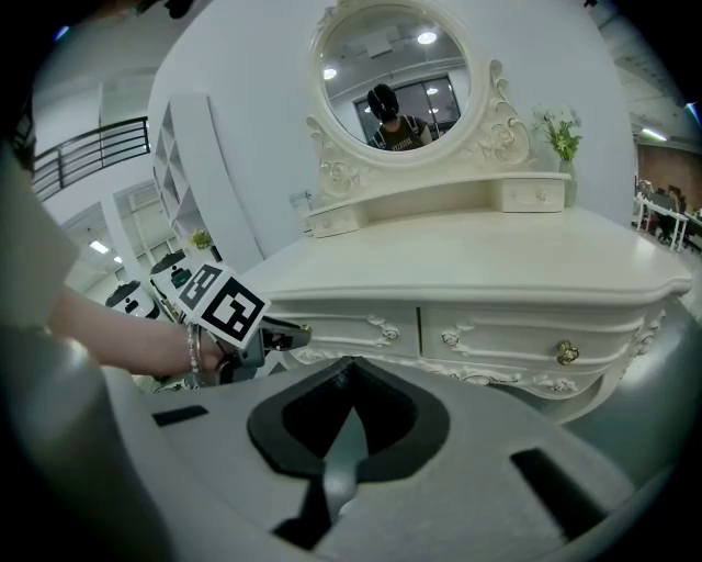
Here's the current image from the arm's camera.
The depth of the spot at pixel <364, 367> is 8.9 centimetres.
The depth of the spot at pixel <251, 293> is 16.7 centimetres.
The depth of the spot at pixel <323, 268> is 30.4 centimetres.
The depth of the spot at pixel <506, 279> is 13.6 centimetres.
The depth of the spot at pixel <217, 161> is 69.5 centimetres.
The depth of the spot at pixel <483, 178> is 27.3 centimetres.
